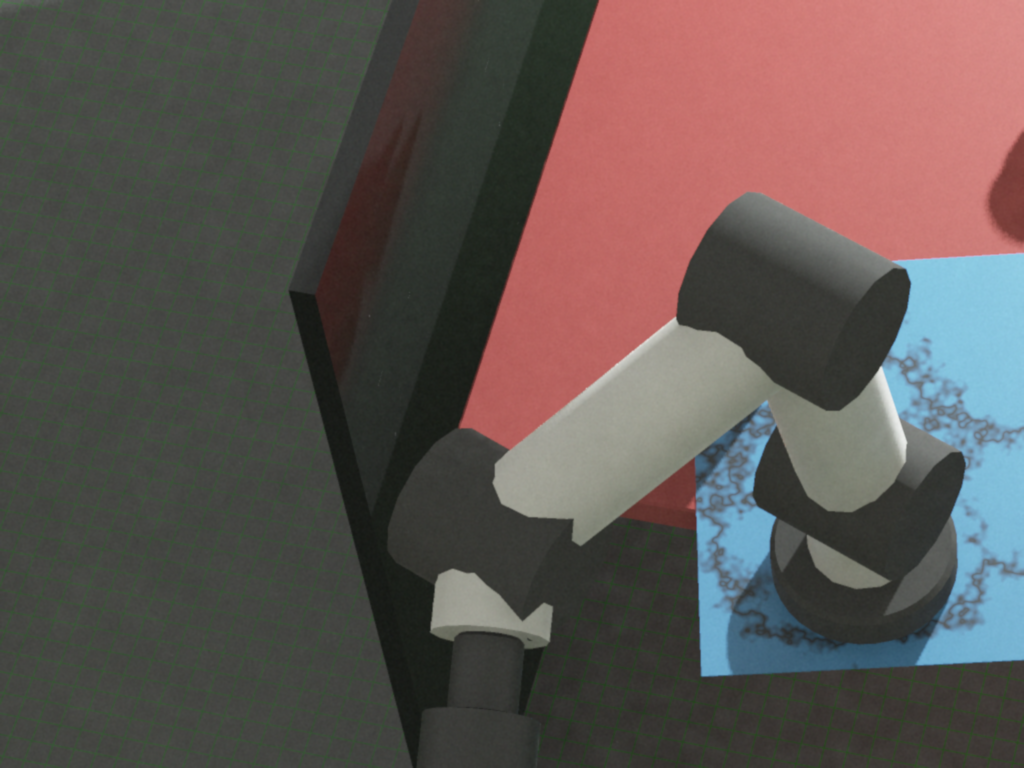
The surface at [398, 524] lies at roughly 275 cm from the camera.
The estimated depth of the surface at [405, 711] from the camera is 345 cm.
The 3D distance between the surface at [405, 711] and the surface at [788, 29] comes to 65 cm.
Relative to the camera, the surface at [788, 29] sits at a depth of 330 cm.
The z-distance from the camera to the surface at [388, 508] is 323 cm.
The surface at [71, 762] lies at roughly 386 cm from the camera.
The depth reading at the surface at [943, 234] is 318 cm.
